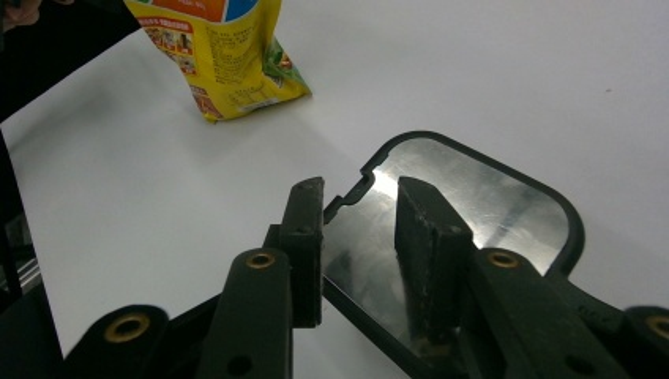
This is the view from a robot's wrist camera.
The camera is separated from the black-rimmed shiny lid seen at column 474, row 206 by 98 millimetres.
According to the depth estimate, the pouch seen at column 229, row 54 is 225 millimetres from the camera.
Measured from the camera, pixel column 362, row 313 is 111 millimetres away.
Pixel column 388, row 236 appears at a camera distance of 102 millimetres.
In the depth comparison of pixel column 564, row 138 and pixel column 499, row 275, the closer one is pixel column 499, row 275.
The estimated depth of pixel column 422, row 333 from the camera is 84 millimetres.
